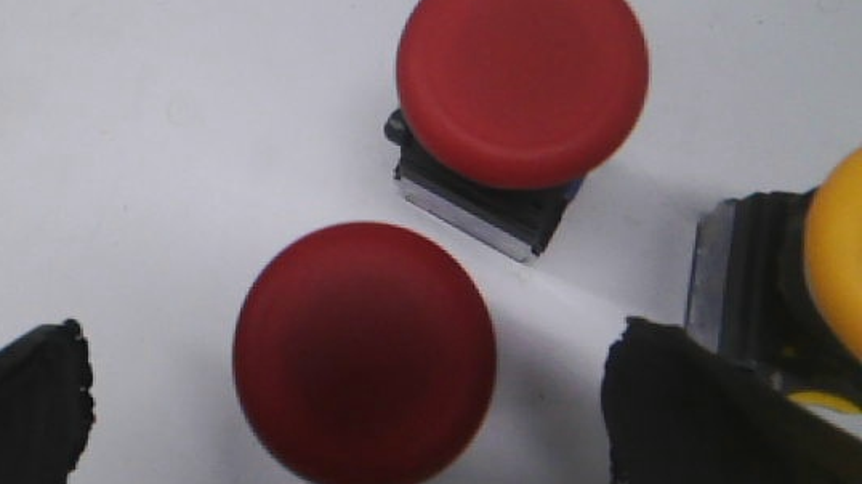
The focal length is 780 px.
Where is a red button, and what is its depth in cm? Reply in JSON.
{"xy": [366, 338], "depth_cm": 11.3}
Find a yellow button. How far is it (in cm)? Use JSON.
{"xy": [835, 213], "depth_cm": 11.1}
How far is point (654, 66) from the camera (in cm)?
19.5
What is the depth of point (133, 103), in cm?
20.8
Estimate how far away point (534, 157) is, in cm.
11.7
